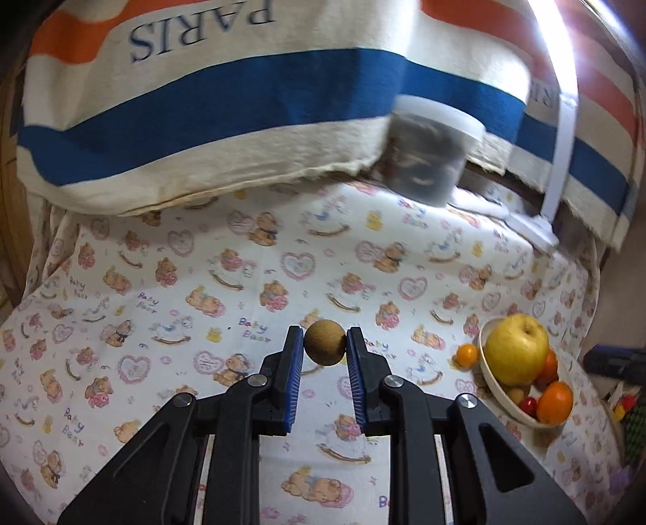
Estimate depth: the plate at pixel (501,398).
A. 7.1 in
B. 4.9 in
A. 7.1 in
the camera and the small brown round fruit at pixel (325,342) less than 6 in apart?
A. Yes
B. No
A. Yes
Pixel (292,389): less than 5.3 in from camera?
A. No
B. Yes
B. Yes
From the camera, how far is pixel (325,225)?
A. 9.1 in
B. 5.5 in
A. 9.1 in
What is the depth value of pixel (198,317)?
A. 9.2 in
B. 13.3 in
C. 19.3 in
A. 9.2 in
Pixel (204,411) nearer to the lens than pixel (319,410)?
A. Yes
B. No
A. Yes
